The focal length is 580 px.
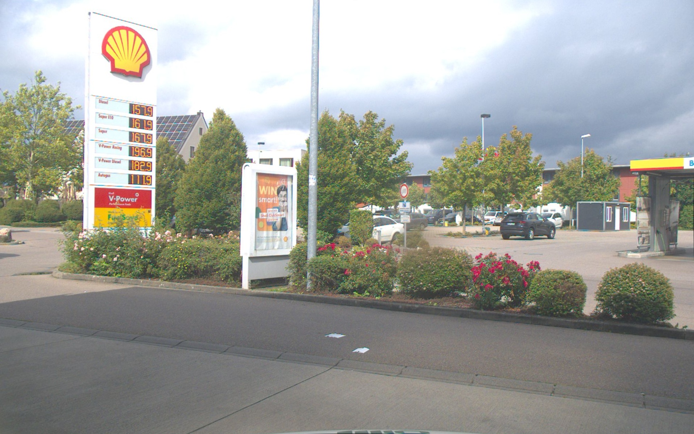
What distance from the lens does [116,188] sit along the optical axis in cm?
1710

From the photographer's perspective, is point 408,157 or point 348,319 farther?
point 408,157

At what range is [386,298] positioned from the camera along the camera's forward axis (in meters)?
10.5

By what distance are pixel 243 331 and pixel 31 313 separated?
12.8 feet

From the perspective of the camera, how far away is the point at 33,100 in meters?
58.8

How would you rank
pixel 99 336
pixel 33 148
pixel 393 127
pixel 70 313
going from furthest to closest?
pixel 33 148, pixel 393 127, pixel 70 313, pixel 99 336

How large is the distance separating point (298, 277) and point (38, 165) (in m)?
60.3

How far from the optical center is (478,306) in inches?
382

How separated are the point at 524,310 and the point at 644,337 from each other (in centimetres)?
192

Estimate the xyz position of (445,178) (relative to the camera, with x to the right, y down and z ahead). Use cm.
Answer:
(640, -230, 4022)

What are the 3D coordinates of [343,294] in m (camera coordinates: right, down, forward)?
(-0.18, 1.53, 11.56)

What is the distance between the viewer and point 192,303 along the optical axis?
1057 centimetres

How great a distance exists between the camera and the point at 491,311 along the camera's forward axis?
30.0 ft

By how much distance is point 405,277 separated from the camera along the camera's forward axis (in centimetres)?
1054

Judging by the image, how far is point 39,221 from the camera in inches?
2061

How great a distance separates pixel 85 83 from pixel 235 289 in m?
8.70

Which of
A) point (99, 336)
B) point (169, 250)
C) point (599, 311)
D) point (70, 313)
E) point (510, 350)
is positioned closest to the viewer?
point (510, 350)

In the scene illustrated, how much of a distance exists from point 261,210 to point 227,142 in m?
20.7

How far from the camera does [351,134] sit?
31.5m

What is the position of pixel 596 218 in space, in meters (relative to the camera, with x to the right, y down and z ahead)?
(20.78, 0.45, 49.65)

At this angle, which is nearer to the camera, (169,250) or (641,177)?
(169,250)

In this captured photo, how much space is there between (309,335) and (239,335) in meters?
0.94

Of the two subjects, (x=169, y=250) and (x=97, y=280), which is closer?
(x=169, y=250)
